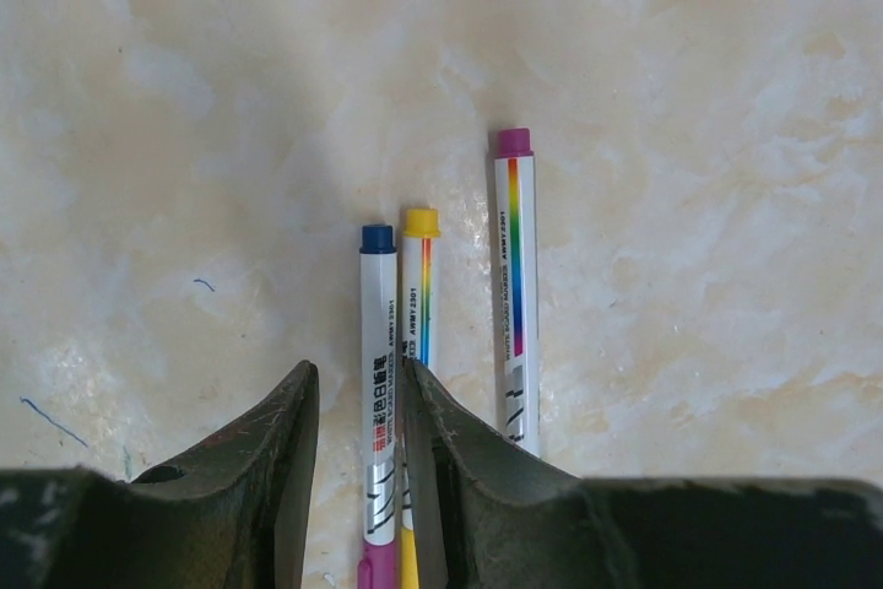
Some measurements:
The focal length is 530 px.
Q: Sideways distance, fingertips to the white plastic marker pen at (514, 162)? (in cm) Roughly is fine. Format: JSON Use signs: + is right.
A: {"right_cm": 4}
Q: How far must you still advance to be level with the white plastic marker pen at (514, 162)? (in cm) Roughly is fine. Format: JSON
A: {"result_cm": 4}
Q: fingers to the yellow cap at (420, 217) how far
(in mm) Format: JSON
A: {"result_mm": 46}
